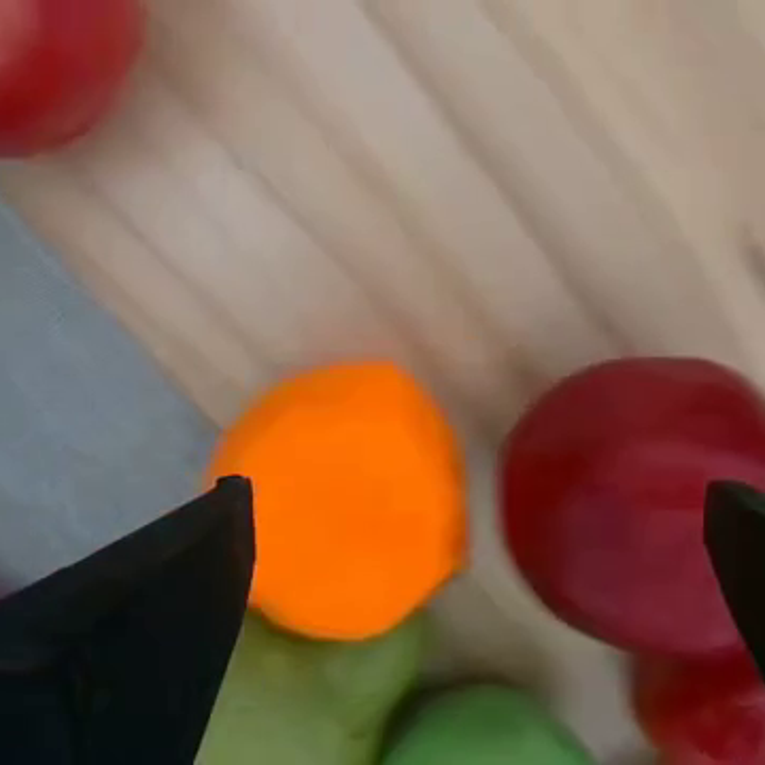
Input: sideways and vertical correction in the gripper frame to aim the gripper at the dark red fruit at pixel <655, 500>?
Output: right 4.2 cm and down 2.4 cm
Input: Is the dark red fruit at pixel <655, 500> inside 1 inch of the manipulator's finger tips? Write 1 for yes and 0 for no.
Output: 0
